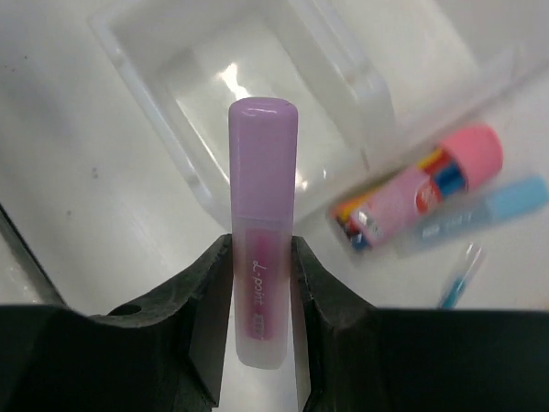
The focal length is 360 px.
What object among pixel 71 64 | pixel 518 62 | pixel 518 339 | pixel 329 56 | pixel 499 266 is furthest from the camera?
pixel 71 64

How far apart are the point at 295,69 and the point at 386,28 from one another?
0.081 m

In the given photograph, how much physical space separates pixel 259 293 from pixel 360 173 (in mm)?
142

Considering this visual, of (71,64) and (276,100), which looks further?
(71,64)

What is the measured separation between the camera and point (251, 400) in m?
0.291

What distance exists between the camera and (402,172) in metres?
0.264

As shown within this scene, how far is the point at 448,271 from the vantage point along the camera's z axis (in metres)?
0.281

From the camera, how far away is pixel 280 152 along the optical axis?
0.120 meters

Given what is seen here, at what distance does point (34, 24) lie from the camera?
0.991 feet

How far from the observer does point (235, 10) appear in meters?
0.274

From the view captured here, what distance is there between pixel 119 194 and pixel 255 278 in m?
0.203

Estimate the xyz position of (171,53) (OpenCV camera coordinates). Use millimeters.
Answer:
(-80, -119, 277)

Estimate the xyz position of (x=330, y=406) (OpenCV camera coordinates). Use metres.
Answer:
(0.009, 0.032, 0.058)

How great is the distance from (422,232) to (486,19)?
160 mm

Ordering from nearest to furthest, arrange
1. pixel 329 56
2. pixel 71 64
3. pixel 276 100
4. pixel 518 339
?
pixel 518 339
pixel 276 100
pixel 329 56
pixel 71 64

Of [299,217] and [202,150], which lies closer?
[299,217]

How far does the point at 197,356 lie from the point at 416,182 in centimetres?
20.8

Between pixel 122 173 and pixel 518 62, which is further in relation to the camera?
pixel 122 173

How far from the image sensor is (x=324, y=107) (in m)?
0.274

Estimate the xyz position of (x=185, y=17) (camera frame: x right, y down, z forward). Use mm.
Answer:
(-64, -134, 253)

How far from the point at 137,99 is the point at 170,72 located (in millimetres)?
78

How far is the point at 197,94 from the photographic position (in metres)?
0.290

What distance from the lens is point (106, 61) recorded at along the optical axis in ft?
0.978
